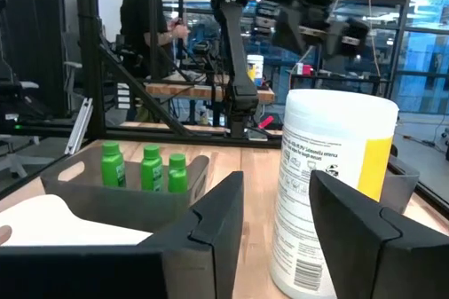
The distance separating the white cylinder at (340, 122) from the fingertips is 5.8 inches.
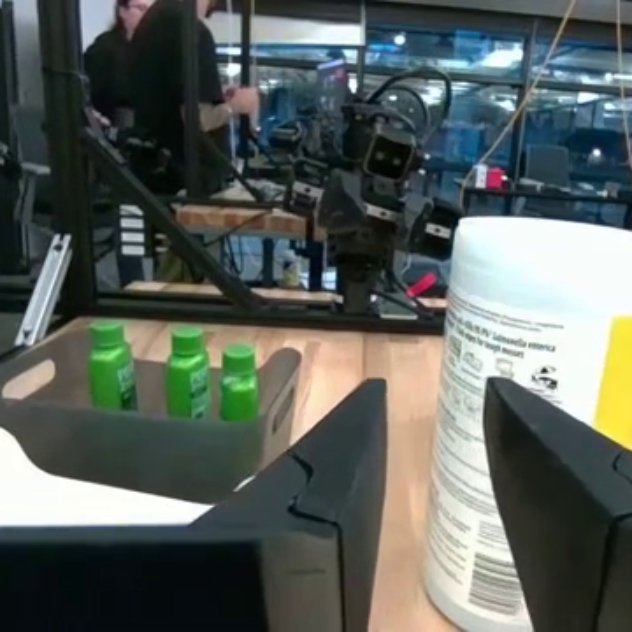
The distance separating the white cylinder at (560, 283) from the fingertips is 5.9 inches.
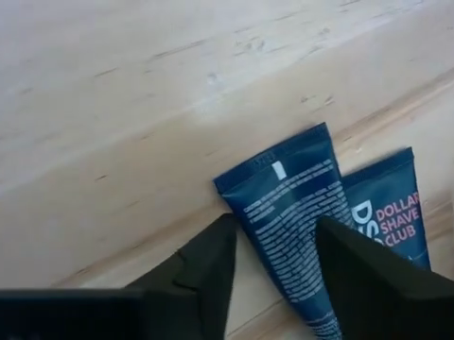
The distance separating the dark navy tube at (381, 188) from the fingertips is 1.5 inches.
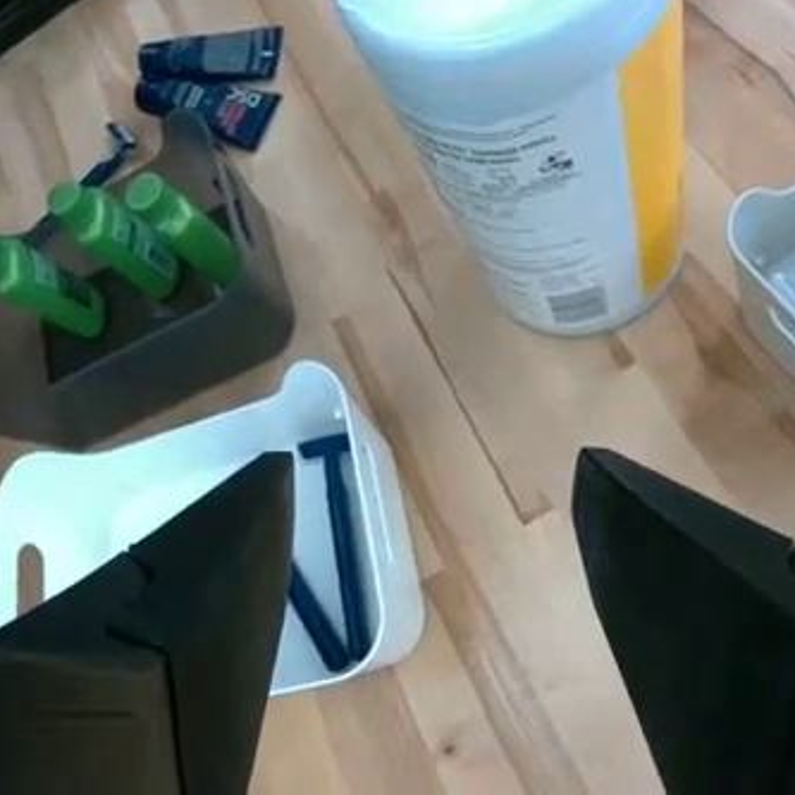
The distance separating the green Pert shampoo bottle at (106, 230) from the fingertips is 14.9 inches.
